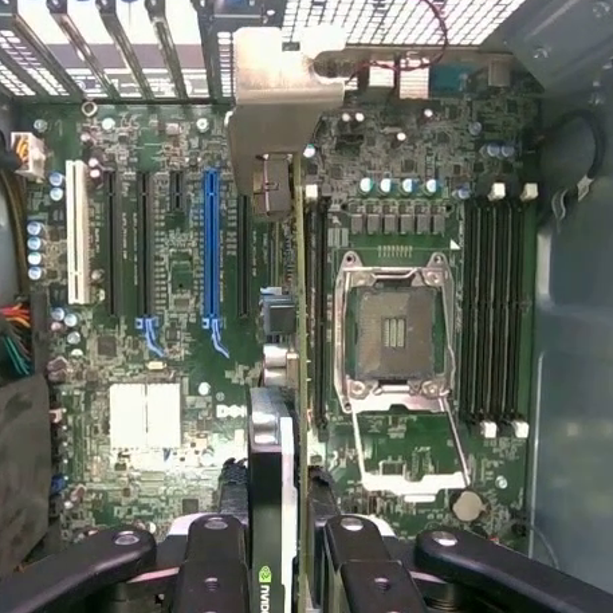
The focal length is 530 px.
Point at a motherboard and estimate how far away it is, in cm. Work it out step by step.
Location: (161, 271)
Endpoints: (53, 307), (529, 310)
Size in the image = √((529 - 53)² + (310 - 307)²) = 476 px
Physical size ≈ 30.2 cm
Distance = focal length × physical size / size in the image = 530 × 30.2 / 476 = 33.6 cm
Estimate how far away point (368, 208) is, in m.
0.33
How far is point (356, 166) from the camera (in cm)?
33.0
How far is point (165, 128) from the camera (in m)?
0.33
